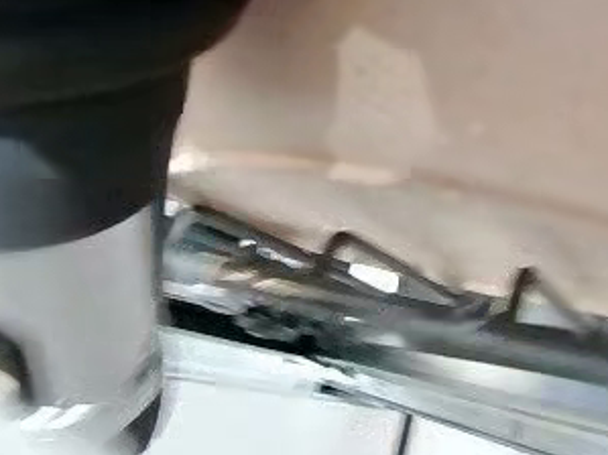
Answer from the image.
Q: Need depth of the spot at column 448, row 210 from the camera. Report lengths in millimeters. Number only.
A: 130
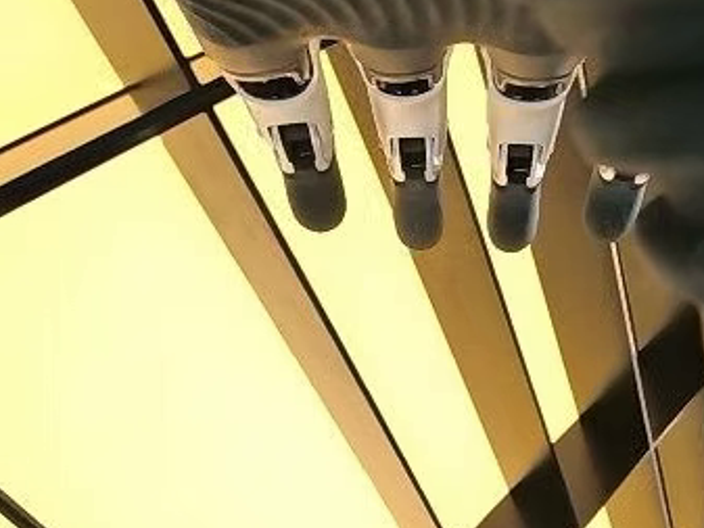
Q: Need depth of the spot at column 500, row 205 from the camera. Report lengths in millimeters. Number only.
A: 183
